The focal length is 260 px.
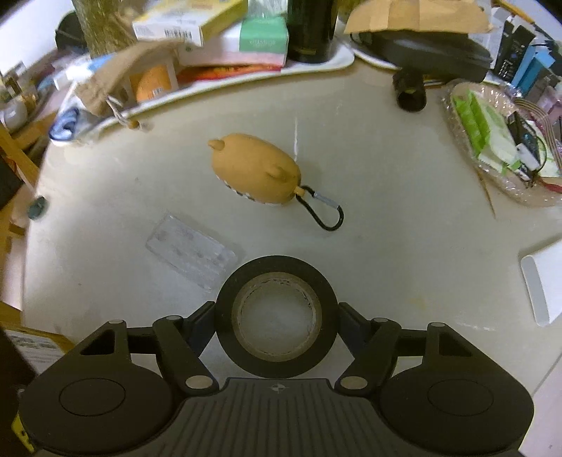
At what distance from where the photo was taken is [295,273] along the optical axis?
0.450ft

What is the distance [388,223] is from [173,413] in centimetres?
20.3

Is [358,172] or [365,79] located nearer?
[358,172]

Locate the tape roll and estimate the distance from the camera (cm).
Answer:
[277, 316], 17.5 cm

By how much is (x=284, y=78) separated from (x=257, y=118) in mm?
86

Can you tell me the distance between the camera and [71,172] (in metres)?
0.227

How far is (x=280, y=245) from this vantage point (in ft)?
0.640

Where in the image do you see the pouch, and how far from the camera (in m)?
(256, 172), 0.163 m

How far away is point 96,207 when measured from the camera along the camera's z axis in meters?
0.208

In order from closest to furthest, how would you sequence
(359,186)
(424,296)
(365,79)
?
(424,296) < (359,186) < (365,79)

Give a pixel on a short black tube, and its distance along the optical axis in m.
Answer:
(409, 89), 0.241 m

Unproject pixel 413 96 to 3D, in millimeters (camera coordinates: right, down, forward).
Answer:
(161, -175, 246)

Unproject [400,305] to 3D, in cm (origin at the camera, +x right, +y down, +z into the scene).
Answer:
(9.2, 4.6, 17.8)

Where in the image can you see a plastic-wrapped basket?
(498, 147)

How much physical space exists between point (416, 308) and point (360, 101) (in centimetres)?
23.4

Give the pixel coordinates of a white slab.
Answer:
(544,284)

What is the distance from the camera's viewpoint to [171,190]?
0.703ft

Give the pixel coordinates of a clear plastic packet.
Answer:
(193, 256)

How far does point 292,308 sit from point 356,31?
0.333 meters

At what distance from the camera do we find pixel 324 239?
7.77 inches

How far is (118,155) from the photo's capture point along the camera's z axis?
9.17 inches

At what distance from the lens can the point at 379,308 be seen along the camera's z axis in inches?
6.98

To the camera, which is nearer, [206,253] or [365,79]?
[206,253]
